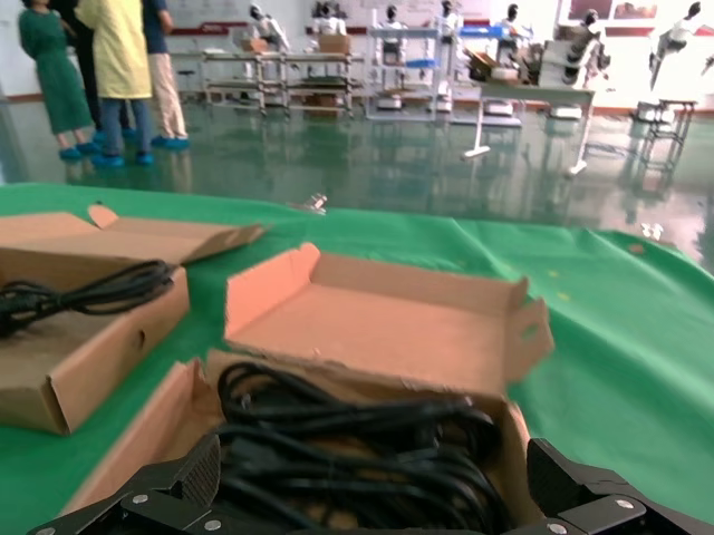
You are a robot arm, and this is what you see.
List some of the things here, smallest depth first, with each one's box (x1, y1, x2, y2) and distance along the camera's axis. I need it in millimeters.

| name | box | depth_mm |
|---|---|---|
| black power cable | [218, 362, 511, 534] | 278 |
| open cardboard box | [0, 206, 263, 434] | 302 |
| black power cable | [0, 261, 174, 338] | 400 |
| open cardboard box | [65, 244, 553, 525] | 414 |
| white folding table | [462, 82, 595, 176] | 2982 |
| open cardboard box | [464, 46, 499, 77] | 3035 |
| open cardboard box | [241, 38, 269, 54] | 5017 |
| metal workbench | [200, 52, 363, 117] | 5450 |
| black stool | [177, 70, 196, 104] | 5734 |

